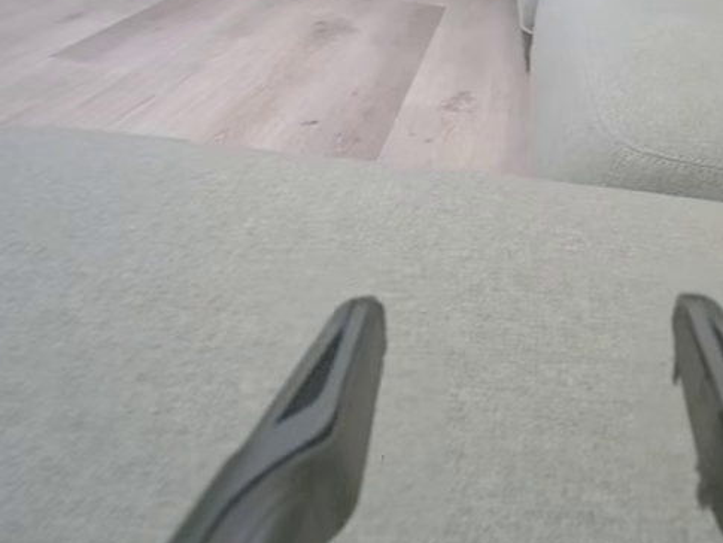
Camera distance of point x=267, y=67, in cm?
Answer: 168.0 centimeters
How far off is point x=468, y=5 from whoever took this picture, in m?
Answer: 2.335 meters
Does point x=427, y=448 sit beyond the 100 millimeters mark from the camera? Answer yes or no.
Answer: yes
